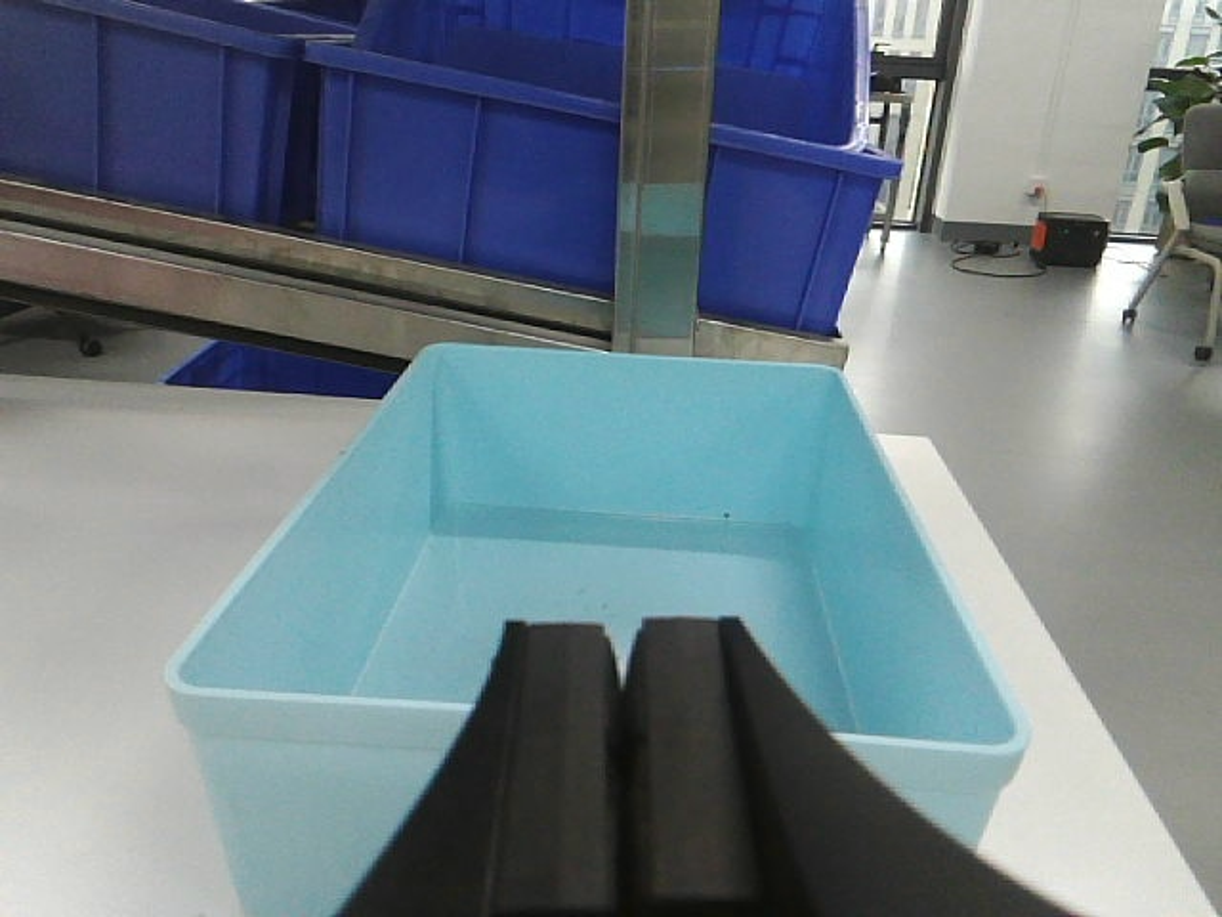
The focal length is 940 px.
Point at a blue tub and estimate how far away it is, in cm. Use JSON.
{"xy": [631, 442], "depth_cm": 55.9}
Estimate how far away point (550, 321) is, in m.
0.788
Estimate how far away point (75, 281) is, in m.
0.758
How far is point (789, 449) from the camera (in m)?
0.556
